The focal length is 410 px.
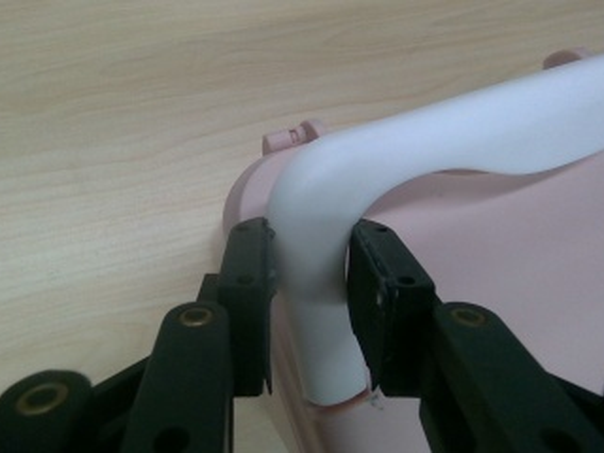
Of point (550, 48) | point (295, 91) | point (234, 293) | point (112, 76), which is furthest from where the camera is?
point (550, 48)

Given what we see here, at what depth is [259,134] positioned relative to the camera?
291mm

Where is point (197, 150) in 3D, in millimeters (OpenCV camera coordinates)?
(-72, -53, 277)

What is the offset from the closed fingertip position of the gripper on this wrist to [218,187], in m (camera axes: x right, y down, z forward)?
(-0.059, -0.034, 0.164)

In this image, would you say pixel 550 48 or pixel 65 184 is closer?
pixel 65 184

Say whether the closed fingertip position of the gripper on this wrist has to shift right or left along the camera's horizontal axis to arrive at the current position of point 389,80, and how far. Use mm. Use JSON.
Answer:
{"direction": "right", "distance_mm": 67}

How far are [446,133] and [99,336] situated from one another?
231 millimetres

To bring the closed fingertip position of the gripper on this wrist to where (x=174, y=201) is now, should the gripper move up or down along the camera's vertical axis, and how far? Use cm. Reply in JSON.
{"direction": "up", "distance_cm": 2.5}

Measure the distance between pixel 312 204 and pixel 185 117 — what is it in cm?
20.7

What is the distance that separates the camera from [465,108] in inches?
4.59

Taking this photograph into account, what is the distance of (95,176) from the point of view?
0.26 metres

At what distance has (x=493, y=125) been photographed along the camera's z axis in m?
0.12

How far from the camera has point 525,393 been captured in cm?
5.4

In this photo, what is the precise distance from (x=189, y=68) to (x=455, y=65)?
0.708 ft

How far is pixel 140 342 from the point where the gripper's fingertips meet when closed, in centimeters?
18.5

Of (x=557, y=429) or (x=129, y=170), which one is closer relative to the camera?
(x=557, y=429)

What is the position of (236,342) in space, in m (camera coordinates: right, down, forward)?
(-0.012, 0.021, 0.075)

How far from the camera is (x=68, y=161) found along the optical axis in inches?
9.91

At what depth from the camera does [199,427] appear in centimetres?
4.8

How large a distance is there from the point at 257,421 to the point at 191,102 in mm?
220

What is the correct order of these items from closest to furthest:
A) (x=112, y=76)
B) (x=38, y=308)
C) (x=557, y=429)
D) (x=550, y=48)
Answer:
(x=557, y=429) → (x=38, y=308) → (x=112, y=76) → (x=550, y=48)

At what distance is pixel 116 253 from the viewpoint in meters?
0.25

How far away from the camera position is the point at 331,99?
1.020 ft

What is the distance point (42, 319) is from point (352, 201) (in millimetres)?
224

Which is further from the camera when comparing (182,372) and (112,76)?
(112,76)

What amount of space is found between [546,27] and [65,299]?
0.45 metres

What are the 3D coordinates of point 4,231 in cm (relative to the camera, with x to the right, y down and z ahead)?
(-18.2, 0.3, 23.6)
